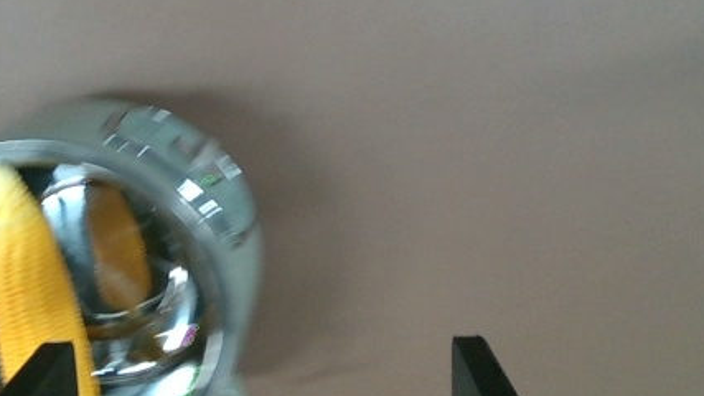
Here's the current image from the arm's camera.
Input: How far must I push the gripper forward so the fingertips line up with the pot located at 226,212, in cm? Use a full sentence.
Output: Along the gripper's pointing direction, the pot located at 226,212 lies ahead of the fingertips by 25.1 centimetres.
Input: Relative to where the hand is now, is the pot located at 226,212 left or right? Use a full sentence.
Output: To bring the tool in line with the pot located at 226,212, nudge it left.
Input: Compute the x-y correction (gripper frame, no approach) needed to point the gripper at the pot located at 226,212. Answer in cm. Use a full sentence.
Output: The sideways and vertical offset from the gripper's axis to the pot located at 226,212 is 4.0 centimetres left and 3.3 centimetres down.
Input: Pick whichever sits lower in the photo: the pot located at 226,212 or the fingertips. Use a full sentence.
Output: The fingertips are lower in the photo.
